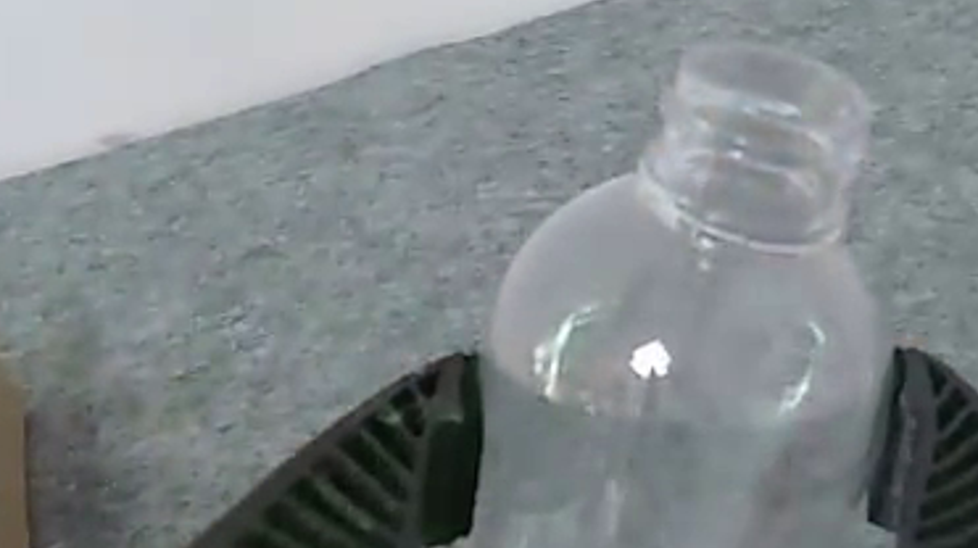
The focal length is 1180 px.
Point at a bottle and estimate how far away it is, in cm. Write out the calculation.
Location: (681, 372)
Edge pixels: (482, 383), (865, 473)
Span in pixels = √((865 - 482)² + (473 - 383)²) = 393 px
Actual span ≈ 4.3 cm
Depth = focal length · actual span / span in pixels = 1180 · 4.3 / 393 = 12.9 cm
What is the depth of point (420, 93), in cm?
47.4
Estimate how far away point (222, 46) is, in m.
0.469
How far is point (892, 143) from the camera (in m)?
0.415
